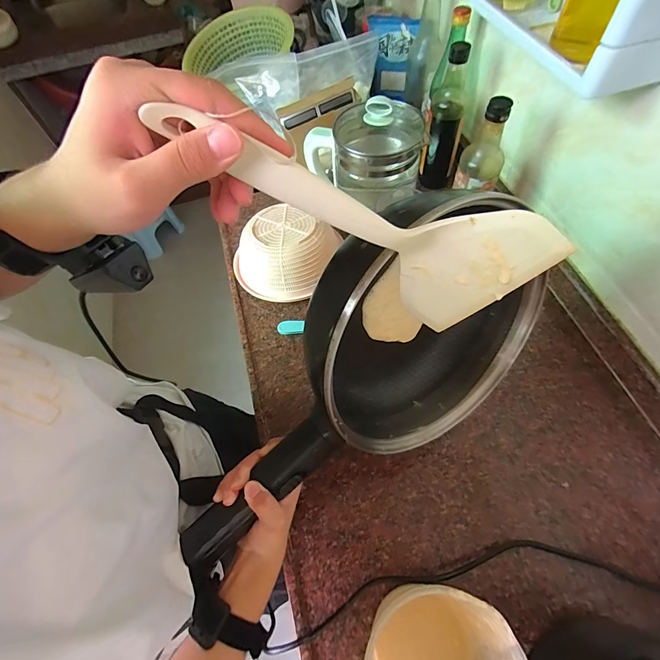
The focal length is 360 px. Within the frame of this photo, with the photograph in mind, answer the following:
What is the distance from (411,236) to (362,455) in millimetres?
374

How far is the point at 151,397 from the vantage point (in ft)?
1.452

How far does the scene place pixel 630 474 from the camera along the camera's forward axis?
477mm

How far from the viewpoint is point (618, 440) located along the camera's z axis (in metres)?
0.500

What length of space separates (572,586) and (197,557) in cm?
42.6

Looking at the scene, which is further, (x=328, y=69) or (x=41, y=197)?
(x=328, y=69)

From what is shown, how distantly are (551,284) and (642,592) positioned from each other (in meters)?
0.430

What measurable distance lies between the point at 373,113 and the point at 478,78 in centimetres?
26.0

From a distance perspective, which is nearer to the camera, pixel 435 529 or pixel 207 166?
pixel 207 166

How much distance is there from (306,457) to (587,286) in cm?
51.5

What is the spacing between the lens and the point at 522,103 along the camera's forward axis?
0.590m

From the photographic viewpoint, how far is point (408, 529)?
0.465 m

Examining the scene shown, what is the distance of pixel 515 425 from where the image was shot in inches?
20.37

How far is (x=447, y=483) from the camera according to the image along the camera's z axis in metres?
0.487

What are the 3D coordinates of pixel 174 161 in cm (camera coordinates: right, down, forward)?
(-6.7, -7.2, 15.5)

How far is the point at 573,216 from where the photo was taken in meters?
0.555

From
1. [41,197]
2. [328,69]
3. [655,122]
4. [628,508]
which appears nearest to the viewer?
[41,197]

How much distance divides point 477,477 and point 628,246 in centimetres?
36.9

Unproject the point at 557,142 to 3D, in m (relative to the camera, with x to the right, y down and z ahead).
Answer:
(0.340, -0.280, 0.538)

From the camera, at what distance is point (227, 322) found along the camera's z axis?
1773 millimetres

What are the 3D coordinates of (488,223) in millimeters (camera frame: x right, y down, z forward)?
(101, -68, 230)

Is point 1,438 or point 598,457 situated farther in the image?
point 598,457

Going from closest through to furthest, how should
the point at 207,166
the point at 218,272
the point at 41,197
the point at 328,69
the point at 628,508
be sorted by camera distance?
the point at 207,166, the point at 41,197, the point at 628,508, the point at 328,69, the point at 218,272
